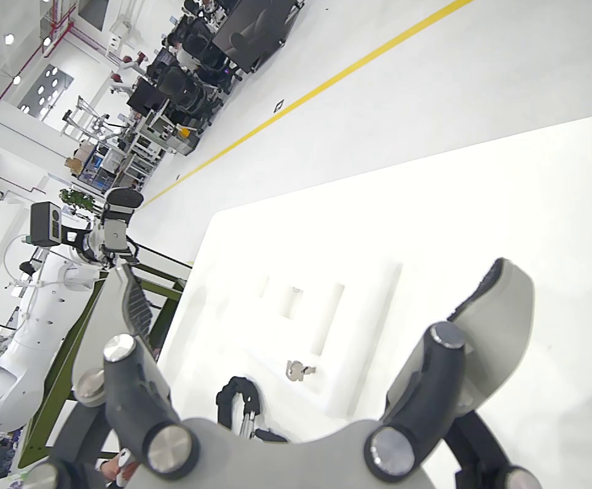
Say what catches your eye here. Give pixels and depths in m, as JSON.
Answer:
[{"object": "lock", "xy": [233, 390], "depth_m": 0.493}, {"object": "key", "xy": [299, 369], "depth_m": 0.356}]

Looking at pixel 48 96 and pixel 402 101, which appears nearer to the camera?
pixel 402 101

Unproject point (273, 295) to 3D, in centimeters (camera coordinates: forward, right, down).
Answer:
(49.2, -4.2, 8.7)

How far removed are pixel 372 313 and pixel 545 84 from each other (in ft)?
3.799

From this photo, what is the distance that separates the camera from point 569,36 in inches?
37.17

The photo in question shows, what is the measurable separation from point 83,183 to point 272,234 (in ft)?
24.306

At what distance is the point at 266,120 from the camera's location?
2.755 m

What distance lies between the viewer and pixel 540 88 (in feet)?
3.151

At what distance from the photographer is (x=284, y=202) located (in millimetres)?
640

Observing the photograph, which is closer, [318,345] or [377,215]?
[318,345]

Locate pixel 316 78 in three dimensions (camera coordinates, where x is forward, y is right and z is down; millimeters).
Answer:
(2358, 149, -1331)

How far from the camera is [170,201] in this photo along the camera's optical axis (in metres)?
4.199

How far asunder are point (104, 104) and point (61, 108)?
4.411 feet

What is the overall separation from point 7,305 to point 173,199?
15.806 ft

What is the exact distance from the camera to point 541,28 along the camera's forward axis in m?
1.041

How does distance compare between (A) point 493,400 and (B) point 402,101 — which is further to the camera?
(B) point 402,101

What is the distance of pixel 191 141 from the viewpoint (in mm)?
4429

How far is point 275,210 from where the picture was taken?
0.653 meters
